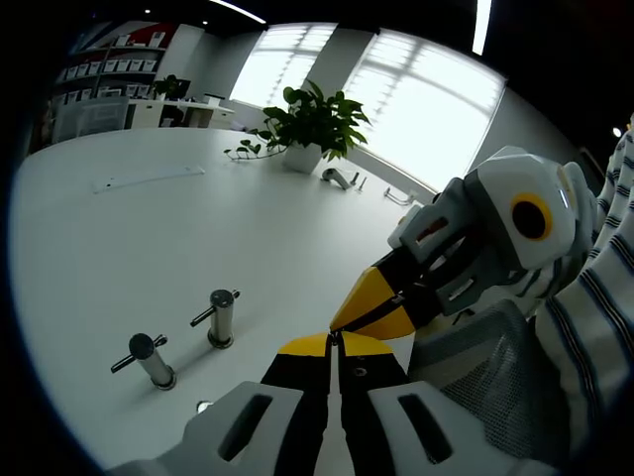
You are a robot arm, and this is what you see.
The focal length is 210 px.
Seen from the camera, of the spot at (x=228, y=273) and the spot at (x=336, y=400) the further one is the spot at (x=228, y=273).
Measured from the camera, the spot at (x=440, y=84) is 1.65 m away.
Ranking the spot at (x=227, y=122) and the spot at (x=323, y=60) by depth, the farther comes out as the spot at (x=227, y=122).
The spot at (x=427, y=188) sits 2.09 m from the camera.
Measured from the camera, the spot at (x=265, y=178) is 0.58 m away.
